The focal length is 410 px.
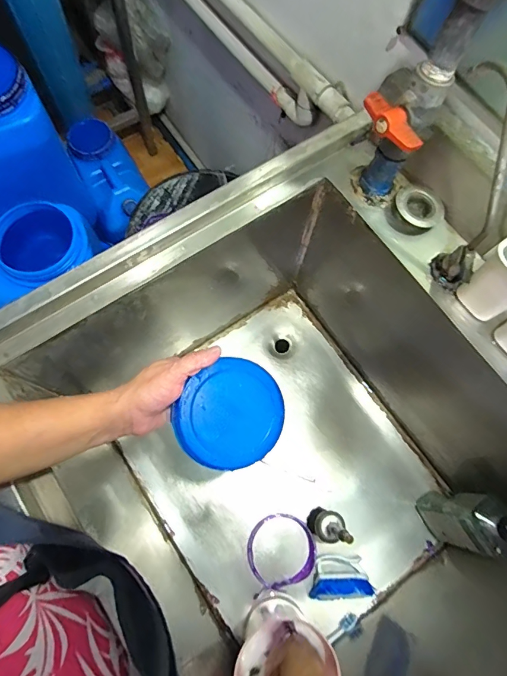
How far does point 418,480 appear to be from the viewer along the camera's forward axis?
88.2cm

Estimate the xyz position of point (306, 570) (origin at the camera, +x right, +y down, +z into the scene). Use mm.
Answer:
(102, 452, 807)

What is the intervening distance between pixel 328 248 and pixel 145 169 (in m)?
1.123

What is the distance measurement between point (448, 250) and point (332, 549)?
0.616 meters

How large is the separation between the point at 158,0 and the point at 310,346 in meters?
1.167

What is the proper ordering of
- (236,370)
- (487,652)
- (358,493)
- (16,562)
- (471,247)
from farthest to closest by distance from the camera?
(358,493) → (487,652) → (471,247) → (236,370) → (16,562)

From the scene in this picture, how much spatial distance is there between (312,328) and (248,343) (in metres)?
0.154

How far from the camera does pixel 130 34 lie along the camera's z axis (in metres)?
1.306

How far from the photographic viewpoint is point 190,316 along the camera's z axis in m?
0.932

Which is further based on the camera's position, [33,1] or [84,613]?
[33,1]

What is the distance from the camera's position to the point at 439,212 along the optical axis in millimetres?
581

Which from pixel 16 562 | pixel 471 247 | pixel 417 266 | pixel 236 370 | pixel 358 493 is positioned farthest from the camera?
pixel 358 493

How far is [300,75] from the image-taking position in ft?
2.549

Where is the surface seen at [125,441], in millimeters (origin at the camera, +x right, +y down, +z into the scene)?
(-268, 217, 868)

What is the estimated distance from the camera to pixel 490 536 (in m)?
0.665

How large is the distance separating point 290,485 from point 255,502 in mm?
80

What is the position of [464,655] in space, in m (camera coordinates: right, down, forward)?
(0.366, 0.550, 0.718)

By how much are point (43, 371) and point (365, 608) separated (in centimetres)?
73.1

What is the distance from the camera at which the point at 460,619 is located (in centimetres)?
75.6

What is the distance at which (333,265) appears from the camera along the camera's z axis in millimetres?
1026

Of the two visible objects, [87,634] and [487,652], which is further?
[487,652]

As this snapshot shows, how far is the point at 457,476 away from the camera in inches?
34.29

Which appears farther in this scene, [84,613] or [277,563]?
[277,563]
